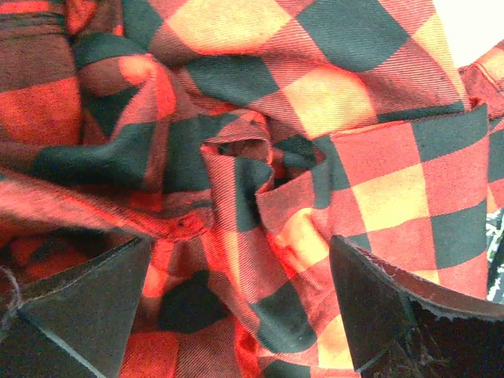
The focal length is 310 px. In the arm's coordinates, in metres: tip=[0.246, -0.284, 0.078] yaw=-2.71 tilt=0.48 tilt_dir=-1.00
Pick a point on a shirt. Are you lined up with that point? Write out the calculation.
Shirt: pixel (260, 158)
Going straight down, the gripper lands at: (240, 235)
Offset right in the image: about 0.009 m
Offset up in the image: about 0.036 m
Image right, in the arm's axes = (cos(yaw), sin(yaw)) = (cos(-2.71), sin(-2.71)) = (-0.908, -0.418)
Image up, in the arm's axes = (-sin(yaw), cos(yaw)) = (0.418, -0.908)
Move = offset right * image right + offset up * image up = 0.009 * (-0.908, -0.418) + 0.036 * (0.418, -0.908) = (0.007, -0.036) m
New position = tip + move = (0.246, -0.284) + (0.007, -0.036) = (0.253, -0.320) m
Distance to move = sqrt(0.007^2 + (-0.036)^2) = 0.037 m
Lined up (within 0.02 m)? 0.037 >= 0.02, so no
